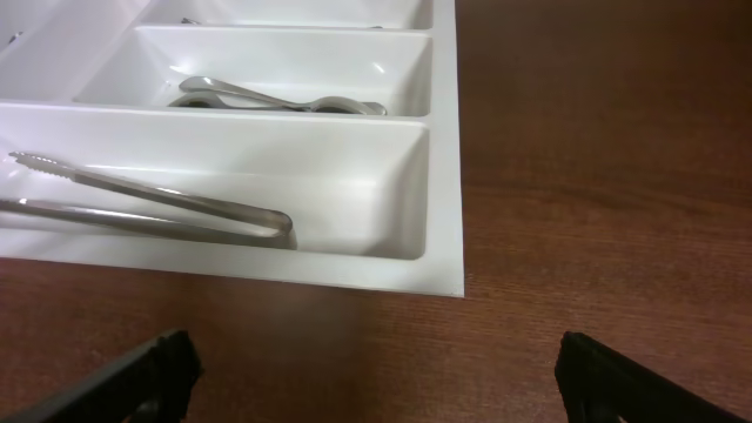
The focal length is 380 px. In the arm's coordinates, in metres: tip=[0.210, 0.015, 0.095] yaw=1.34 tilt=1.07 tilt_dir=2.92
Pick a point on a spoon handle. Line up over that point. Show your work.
Spoon handle: pixel (194, 84)
Where the gripper would land: (377, 418)
Offset right in the image ≈ -0.156 m
Offset up in the image ≈ 0.251 m
Image right, in the arm's axes = (cos(yaw), sin(yaw)) = (cos(1.34), sin(1.34)) = (0.229, 0.973)
Image up, in the arm's axes = (-sin(yaw), cos(yaw)) = (-0.973, 0.229)
Move = offset right × image right + offset up × image up = -0.156 × (0.229, 0.973) + 0.251 × (-0.973, 0.229) = (-0.280, -0.094) m
Target = tip + move = (0.210, 0.015) + (-0.280, -0.094) = (-0.070, -0.079) m
Length of the move = √((-0.280)² + (-0.094)²) = 0.295 m
Already lined up (within 0.02 m)? 0.295 ≥ 0.02, so no
